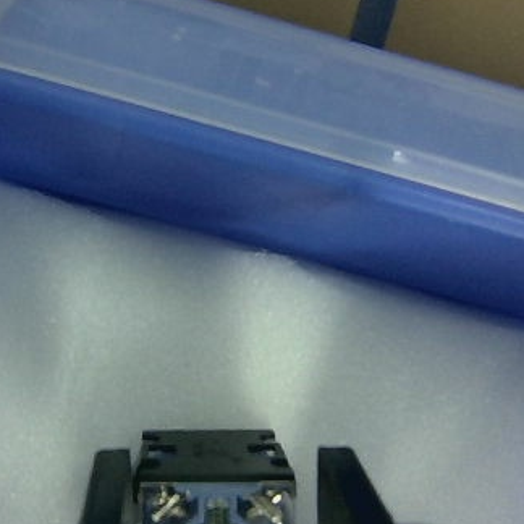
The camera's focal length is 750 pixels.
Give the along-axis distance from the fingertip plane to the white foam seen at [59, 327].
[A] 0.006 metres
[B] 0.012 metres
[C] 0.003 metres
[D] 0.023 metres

D

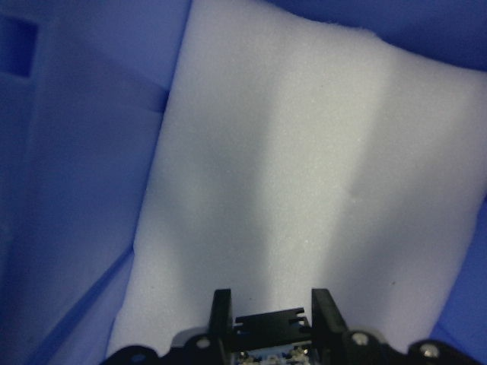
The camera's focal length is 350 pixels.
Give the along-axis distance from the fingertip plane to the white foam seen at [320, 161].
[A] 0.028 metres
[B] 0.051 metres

A

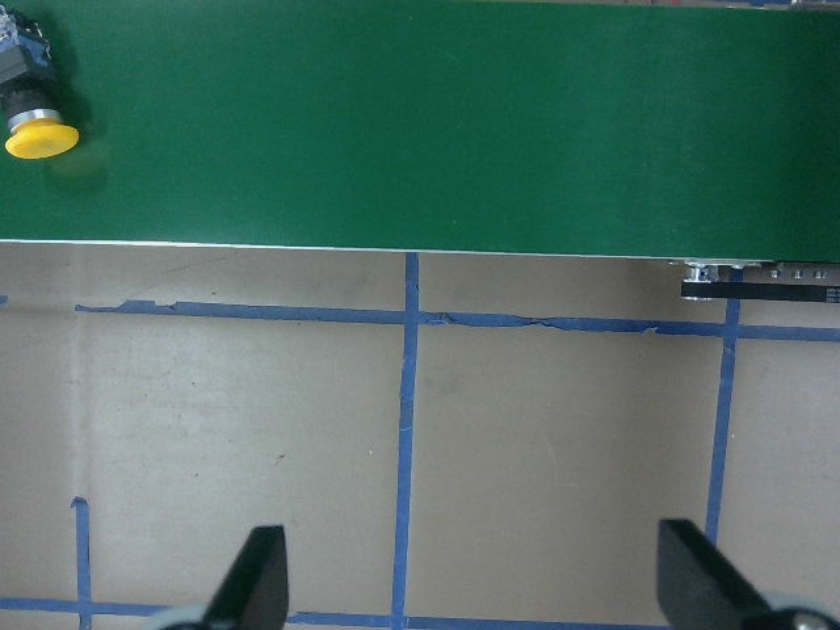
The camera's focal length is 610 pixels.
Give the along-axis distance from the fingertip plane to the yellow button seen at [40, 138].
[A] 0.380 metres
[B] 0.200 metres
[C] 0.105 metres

B

